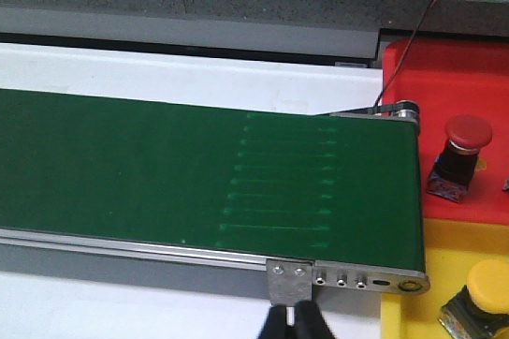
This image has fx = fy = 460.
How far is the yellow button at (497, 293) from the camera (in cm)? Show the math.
True size: about 3.5 cm
Edges: (497, 260), (497, 313)
Apparent size = 313 - 260 = 53 px
Depth = focal length * true size / apparent size = 460 * 3.5 / 53 = 30.4 cm
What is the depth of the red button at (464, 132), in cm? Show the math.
True size: about 3.5 cm
Edges: (446, 132), (491, 132)
Apparent size = 491 - 446 = 45 px
Depth = focal length * true size / apparent size = 460 * 3.5 / 45 = 35.8 cm
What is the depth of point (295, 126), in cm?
39.8
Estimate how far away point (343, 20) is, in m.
0.504
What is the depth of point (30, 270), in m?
0.399
